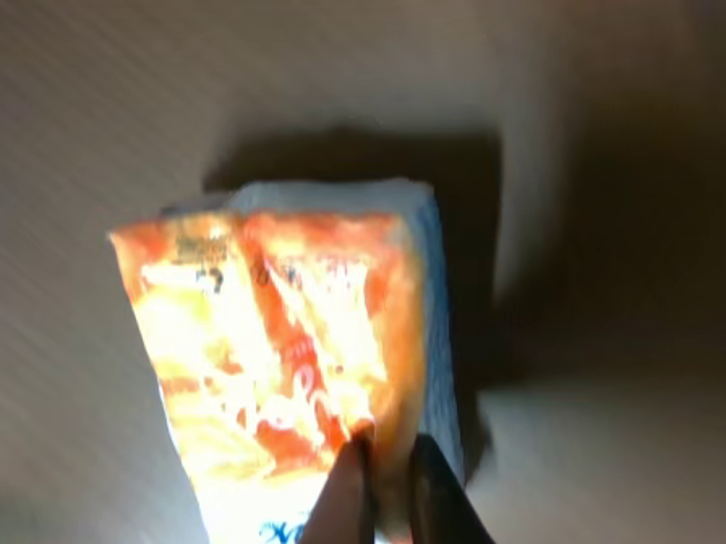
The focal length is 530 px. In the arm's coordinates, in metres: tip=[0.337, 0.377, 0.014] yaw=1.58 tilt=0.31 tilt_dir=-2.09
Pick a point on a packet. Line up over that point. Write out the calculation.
Packet: pixel (276, 293)
Spot straight below the gripper: (403, 422)
Error right in the picture ≈ -0.017 m
Error up in the picture ≈ 0.034 m
Picture right, in the arm's axes = (cos(yaw), sin(yaw)) = (cos(1.58), sin(1.58)) = (-0.009, 1.000)
Picture up, in the arm's axes = (-sin(yaw), cos(yaw)) = (-1.000, -0.009)
Move = error right × picture right + error up × picture up = -0.017 × (-0.009, 1.000) + 0.034 × (-1.000, -0.009) = (-0.034, -0.017) m
New position = tip + move = (0.337, 0.377) + (-0.034, -0.017) = (0.303, 0.360) m
Distance to move = √((-0.034)² + (-0.017)²) = 0.038 m
Lined up already (within 0.02 m)? 0.038 ≥ 0.02, so no
